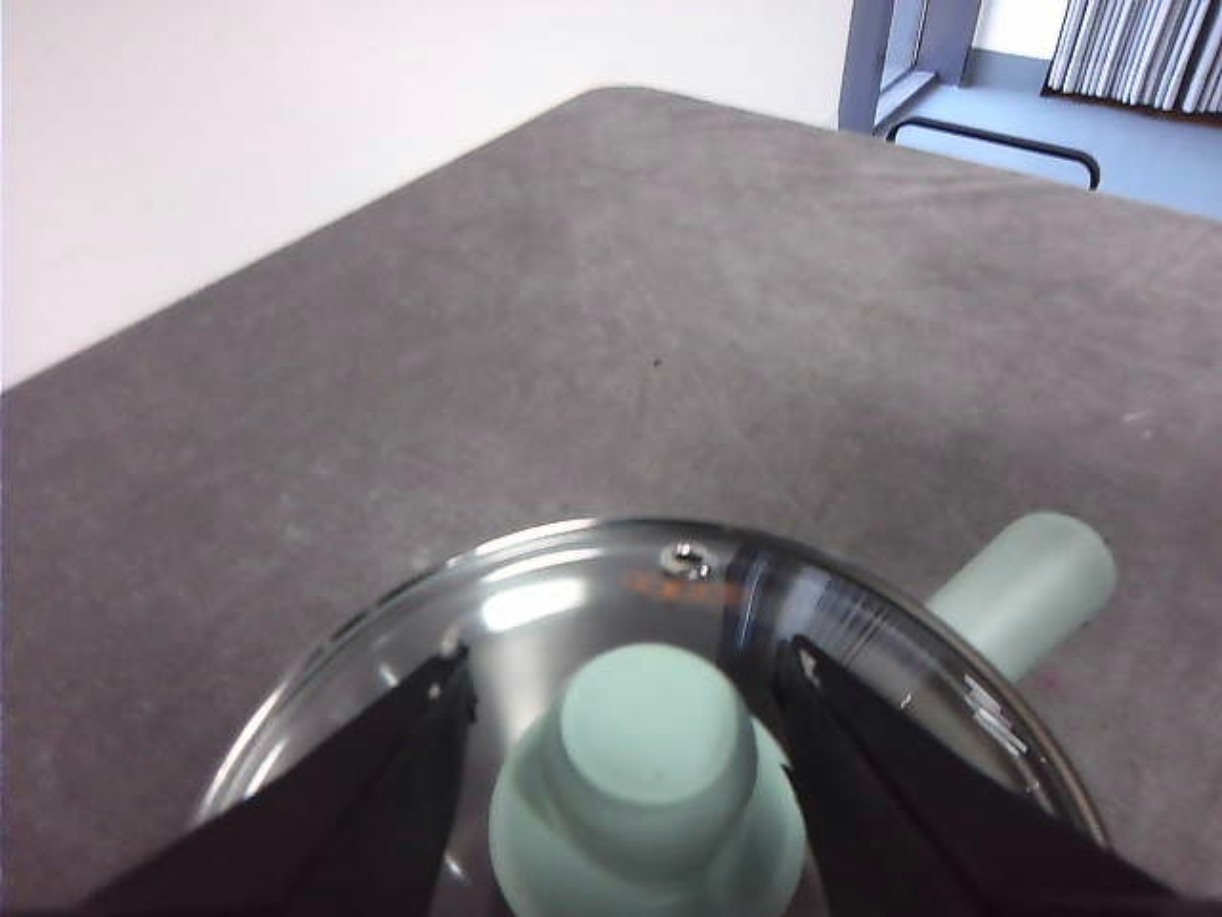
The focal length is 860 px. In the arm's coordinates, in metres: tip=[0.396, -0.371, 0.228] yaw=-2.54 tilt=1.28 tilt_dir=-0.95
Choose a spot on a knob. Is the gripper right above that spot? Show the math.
Knob: at (650, 767)
Where the gripper would land: (635, 698)
Gap right in the image ≈ 0.003 m
Gap up in the image ≈ -0.010 m
Image right, in the arm's axes = (cos(yaw), sin(yaw)) = (cos(-2.54), sin(-2.54)) = (-0.824, -0.566)
Image up, in the arm's axes = (-sin(yaw), cos(yaw)) = (0.566, -0.824)
Move = gap right × image right + gap up × image up = 0.003 × (-0.824, -0.566) + (-0.010) × (0.566, -0.824) = (-0.008, 0.007) m
Goal = tip + move = (0.396, -0.371) + (-0.008, 0.007) = (0.388, -0.364) m
Distance to move = √((-0.008)² + 0.007²) = 0.011 m
Lined up (within 0.02 m)? 0.011 < 0.02, so yes
